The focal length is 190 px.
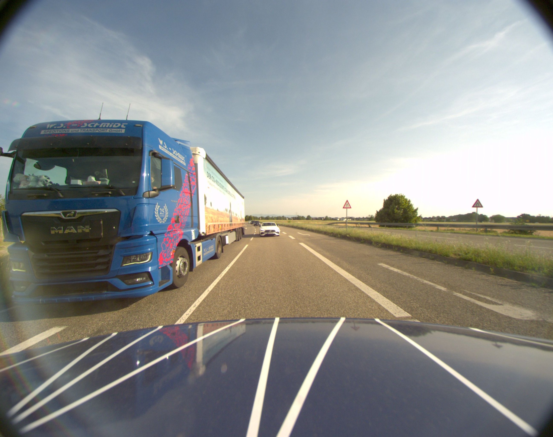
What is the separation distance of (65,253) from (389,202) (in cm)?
3513

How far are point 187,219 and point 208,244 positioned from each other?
183 cm

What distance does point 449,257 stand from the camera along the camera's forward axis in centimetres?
652

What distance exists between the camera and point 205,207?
656 cm

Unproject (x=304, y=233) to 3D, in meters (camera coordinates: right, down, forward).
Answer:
(2.95, 1.45, 21.59)

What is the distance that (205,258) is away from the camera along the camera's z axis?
662cm

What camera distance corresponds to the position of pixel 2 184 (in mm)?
3303

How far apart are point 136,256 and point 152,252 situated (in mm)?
290

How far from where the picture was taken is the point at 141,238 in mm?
3379

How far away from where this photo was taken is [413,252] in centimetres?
796

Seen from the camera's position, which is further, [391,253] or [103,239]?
[391,253]

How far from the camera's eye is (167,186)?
372cm

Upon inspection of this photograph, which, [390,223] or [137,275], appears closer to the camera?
[137,275]

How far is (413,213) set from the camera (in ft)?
95.7

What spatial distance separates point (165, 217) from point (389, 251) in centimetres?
921

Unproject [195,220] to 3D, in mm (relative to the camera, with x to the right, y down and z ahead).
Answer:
(-2579, -10, 6141)

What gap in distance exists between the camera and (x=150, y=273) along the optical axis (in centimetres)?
354

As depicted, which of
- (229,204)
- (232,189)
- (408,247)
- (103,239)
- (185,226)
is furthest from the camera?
(232,189)

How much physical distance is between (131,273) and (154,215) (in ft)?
3.60

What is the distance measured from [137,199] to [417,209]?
34869mm

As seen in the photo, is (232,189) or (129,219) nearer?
(129,219)

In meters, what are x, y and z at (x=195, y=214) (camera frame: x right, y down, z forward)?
(-2.57, -0.19, 6.11)

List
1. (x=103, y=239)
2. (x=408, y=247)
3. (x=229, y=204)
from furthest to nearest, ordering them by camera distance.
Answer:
1. (x=229, y=204)
2. (x=408, y=247)
3. (x=103, y=239)
